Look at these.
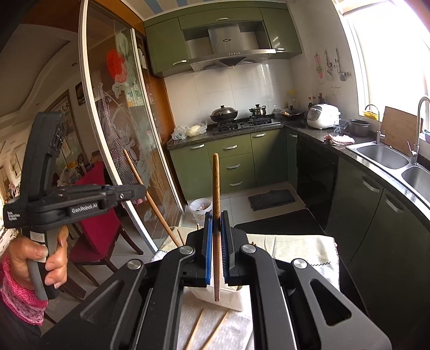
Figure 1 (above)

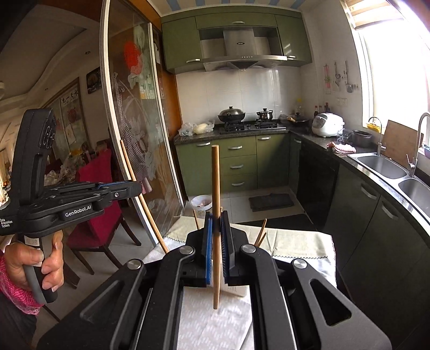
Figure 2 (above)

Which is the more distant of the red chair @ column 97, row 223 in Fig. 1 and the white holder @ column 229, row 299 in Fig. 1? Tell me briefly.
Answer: My answer is the red chair.
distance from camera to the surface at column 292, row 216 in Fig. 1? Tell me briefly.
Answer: Its depth is about 1.46 m.
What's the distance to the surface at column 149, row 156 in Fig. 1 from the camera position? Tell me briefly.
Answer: 1.31 m, roughly.
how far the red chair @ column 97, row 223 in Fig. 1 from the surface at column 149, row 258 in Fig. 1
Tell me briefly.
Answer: ~0.68 m
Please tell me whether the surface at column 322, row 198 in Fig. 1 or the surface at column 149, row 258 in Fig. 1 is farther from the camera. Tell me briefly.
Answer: The surface at column 149, row 258 in Fig. 1 lies farther out.
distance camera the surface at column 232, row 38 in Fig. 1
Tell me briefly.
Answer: 1.36 m, roughly.
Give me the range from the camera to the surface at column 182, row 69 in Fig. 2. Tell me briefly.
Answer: Maybe 1.64 m.
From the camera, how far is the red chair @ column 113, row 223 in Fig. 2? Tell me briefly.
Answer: That's 1.12 m.
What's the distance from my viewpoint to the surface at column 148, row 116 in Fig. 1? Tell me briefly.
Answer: That's 1.38 m.
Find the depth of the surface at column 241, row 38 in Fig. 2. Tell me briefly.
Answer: I'd estimate 1.39 m.
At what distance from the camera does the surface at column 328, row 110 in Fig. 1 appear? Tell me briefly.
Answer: It's roughly 1.09 m from the lens.
